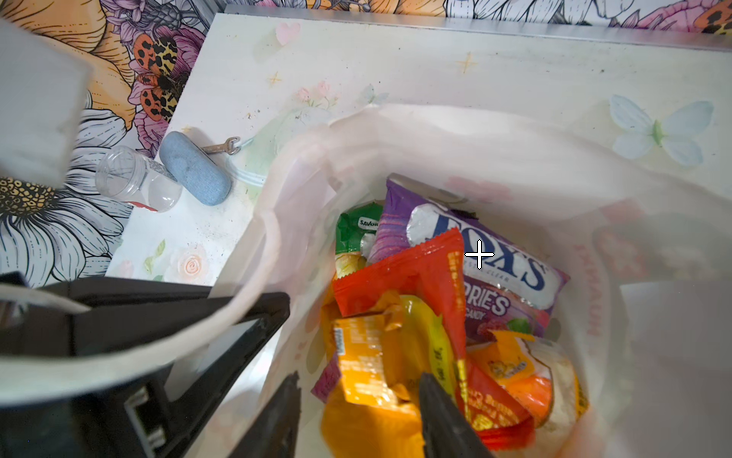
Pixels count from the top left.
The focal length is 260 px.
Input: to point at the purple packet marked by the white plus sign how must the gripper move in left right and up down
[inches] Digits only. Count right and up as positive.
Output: [+2.8, +0.6]
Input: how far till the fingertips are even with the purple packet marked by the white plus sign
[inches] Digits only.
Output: 2.6
